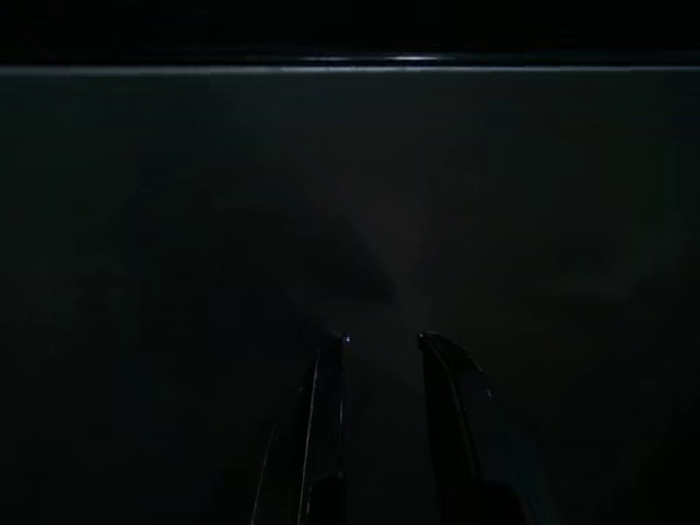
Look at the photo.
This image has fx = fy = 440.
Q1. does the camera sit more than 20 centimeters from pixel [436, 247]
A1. no

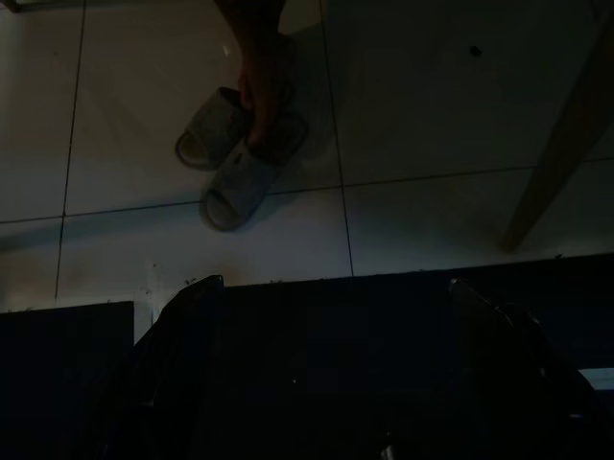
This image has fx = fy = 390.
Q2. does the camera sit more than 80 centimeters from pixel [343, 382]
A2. no

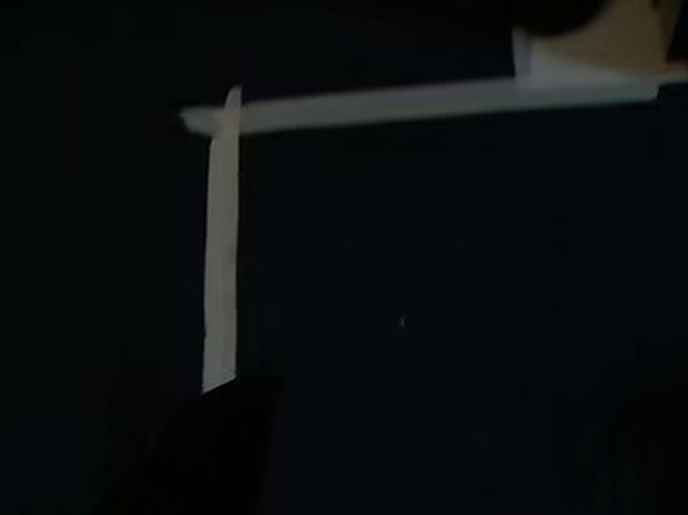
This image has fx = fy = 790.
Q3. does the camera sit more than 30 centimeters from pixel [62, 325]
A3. yes

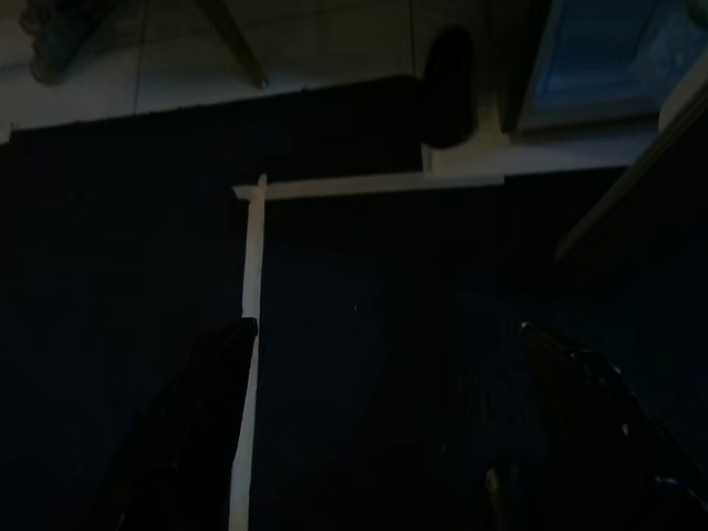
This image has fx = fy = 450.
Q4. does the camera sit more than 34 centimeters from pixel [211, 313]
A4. yes

